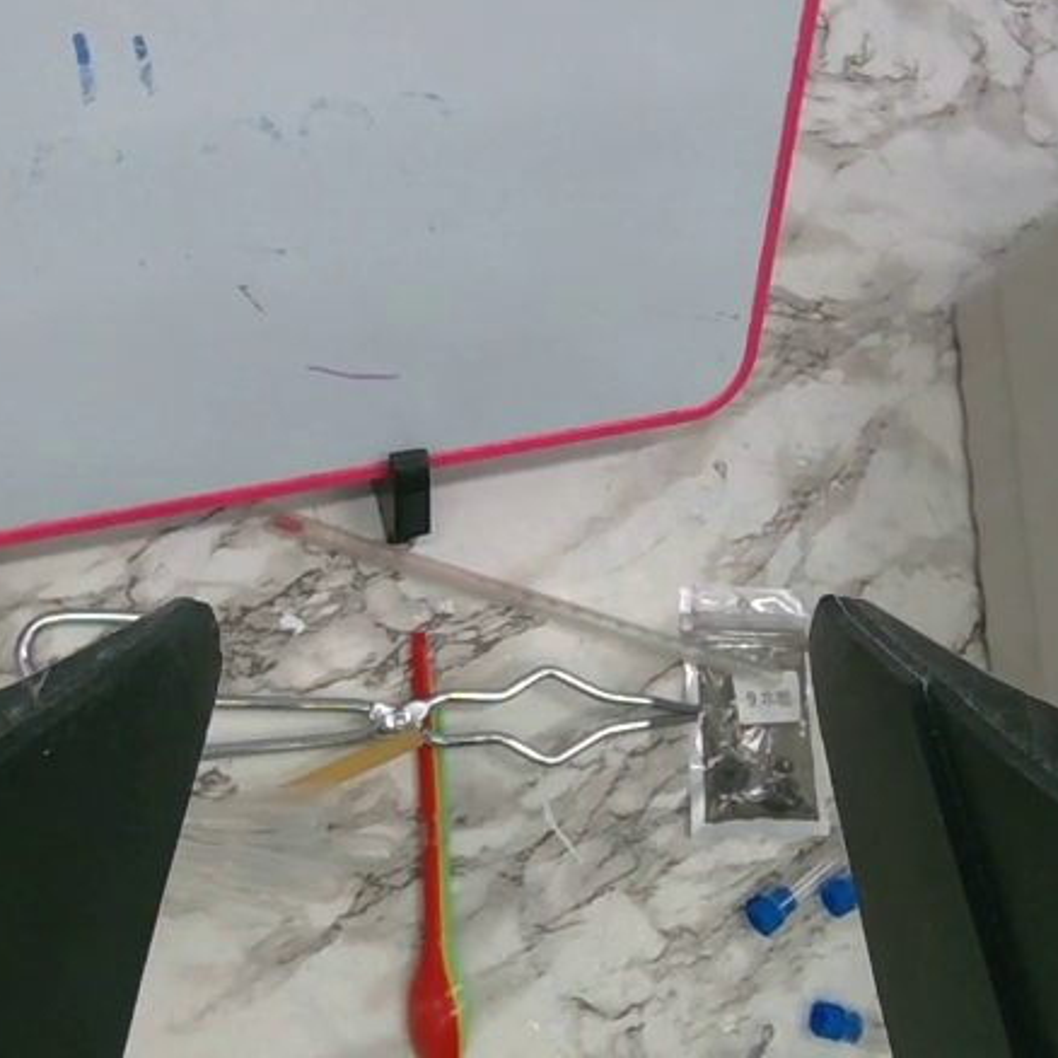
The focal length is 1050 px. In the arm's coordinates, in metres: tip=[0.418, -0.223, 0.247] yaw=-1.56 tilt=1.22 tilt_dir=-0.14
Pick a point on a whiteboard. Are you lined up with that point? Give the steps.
Whiteboard: at (141, 213)
Going straight down, the gripper lands at: (302, 743)
Offset right in the picture ≈ -0.065 m
Offset up in the picture ≈ 0.129 m
Picture right, in the arm's axes = (cos(yaw), sin(yaw)) = (cos(-1.56), sin(-1.56)) = (0.011, -1.000)
Picture up, in the arm's axes = (-sin(yaw), cos(yaw)) = (1.000, 0.011)
Move = offset right * picture right + offset up * picture up = -0.065 * (0.011, -1.000) + 0.129 * (1.000, 0.011) = (0.128, 0.066) m
New position = tip + move = (0.418, -0.223) + (0.128, 0.066) = (0.546, -0.157) m
Distance to move = sqrt(0.128^2 + 0.066^2) = 0.144 m
Lined up (within 0.02 m)? 0.144 >= 0.02, so no
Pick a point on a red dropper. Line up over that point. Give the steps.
Red dropper: at (431, 865)
Going straight down, the gripper lands at: (302, 743)
Offset right in the picture ≈ 0.046 m
Offset up in the picture ≈ -0.039 m
Picture right, in the arm's axes = (cos(yaw), sin(yaw)) = (cos(-1.56), sin(-1.56)) = (0.011, -1.000)
Picture up, in the arm's axes = (-sin(yaw), cos(yaw)) = (1.000, 0.011)
Move = offset right * picture right + offset up * picture up = 0.046 * (0.011, -1.000) + (-0.039) * (1.000, 0.011) = (-0.038, -0.046) m
New position = tip + move = (0.418, -0.223) + (-0.038, -0.046) = (0.380, -0.269) m
Distance to move = sqrt((-0.038)^2 + (-0.046)^2) = 0.060 m
Lined up to begin with (within 0.02 m)? 0.060 >= 0.02, so no
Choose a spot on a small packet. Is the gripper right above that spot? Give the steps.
Small packet: at (750, 733)
Going straight down, the gripper lands at: (302, 743)
Offset right in the picture ≈ 0.171 m
Offset up in the picture ≈ 0.008 m
Picture right, in the arm's axes = (cos(yaw), sin(yaw)) = (cos(-1.56), sin(-1.56)) = (0.011, -1.000)
Picture up, in the arm's axes = (-sin(yaw), cos(yaw)) = (1.000, 0.011)
Move = offset right * picture right + offset up * picture up = 0.171 * (0.011, -1.000) + 0.008 * (1.000, 0.011) = (0.010, -0.171) m
New position = tip + move = (0.418, -0.223) + (0.010, -0.171) = (0.428, -0.394) m
Distance to move = sqrt(0.010^2 + (-0.171)^2) = 0.171 m
Lined up (within 0.02 m)? 0.171 >= 0.02, so no
